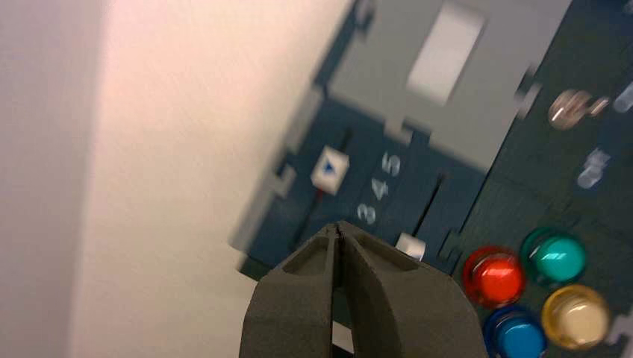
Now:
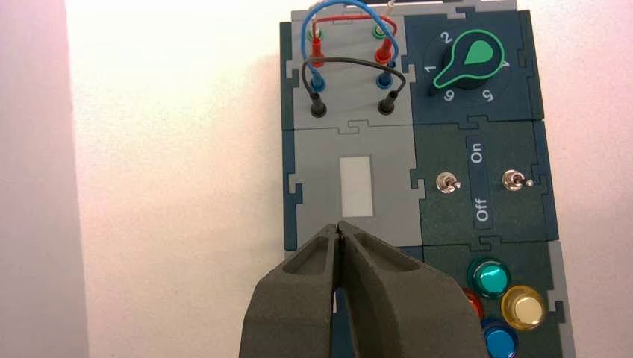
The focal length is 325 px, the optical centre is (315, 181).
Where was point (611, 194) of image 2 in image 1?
out of view
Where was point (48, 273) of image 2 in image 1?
[56, 131]
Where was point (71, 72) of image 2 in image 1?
out of view
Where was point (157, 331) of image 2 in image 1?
[174, 237]
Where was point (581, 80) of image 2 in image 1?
out of view
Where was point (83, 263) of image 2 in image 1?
[101, 131]
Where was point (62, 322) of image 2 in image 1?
[61, 195]
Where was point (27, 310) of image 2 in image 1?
[23, 169]
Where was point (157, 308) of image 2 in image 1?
[180, 209]
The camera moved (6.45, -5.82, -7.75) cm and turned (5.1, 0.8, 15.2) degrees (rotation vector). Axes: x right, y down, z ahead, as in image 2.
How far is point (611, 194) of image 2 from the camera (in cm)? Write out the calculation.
Same point in image 1: out of view, so can't triangulate
Depth ≈ 34.3 cm
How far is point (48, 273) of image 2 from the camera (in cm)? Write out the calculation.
Same point in image 1: (56, 131)
Lens distortion: small
Corrected for the turn = (56, 131) rotated by (-5.1, -0.8, -15.2) degrees = (48, 230)
Shift in y = 230 - 273 = -43 px
Pixels from centre = 230 - 181 = 49 px
Depth = (focal length * move down - pixels from centre * move ahead) / shift = (325 * (-5.82) - 49 * (-7.75)) / (-43) = (-1891.5 - (-379.75)) / (-43) = -1511.75 / (-43) = 35.2 cm
